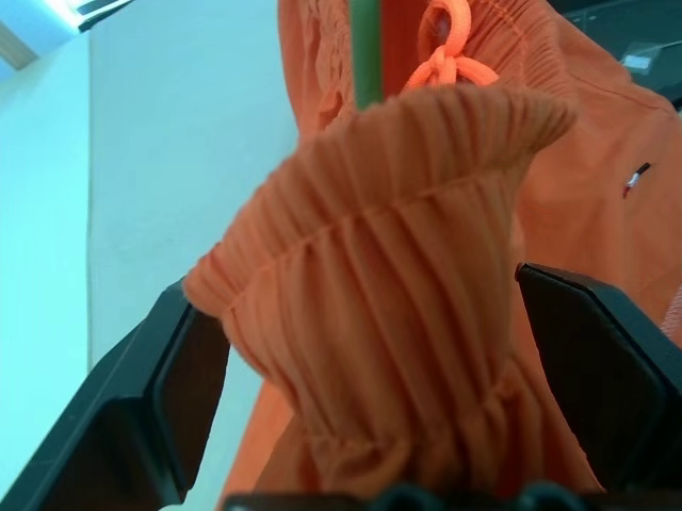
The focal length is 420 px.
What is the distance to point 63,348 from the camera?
301 millimetres

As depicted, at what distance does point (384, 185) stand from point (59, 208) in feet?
1.39

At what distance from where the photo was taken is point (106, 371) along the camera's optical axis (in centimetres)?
6.5

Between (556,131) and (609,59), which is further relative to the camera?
(609,59)

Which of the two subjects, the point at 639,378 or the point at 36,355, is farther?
the point at 36,355

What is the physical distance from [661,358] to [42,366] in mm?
361

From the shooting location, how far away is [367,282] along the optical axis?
0.06 meters

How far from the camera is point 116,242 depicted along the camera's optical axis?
13.38 inches

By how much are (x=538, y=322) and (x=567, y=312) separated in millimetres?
11

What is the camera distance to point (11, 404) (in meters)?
0.29

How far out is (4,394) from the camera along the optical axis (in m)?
0.30

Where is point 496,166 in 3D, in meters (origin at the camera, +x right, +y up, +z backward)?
(0.025, 0.014, -0.066)

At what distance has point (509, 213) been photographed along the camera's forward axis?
0.226 feet

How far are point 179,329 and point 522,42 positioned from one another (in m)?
0.11

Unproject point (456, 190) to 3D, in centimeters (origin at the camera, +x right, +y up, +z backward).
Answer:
(1.8, 1.0, -6.2)

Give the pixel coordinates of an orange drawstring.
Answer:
[447,60]

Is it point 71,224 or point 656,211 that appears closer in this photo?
point 656,211

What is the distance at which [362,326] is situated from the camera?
0.06m
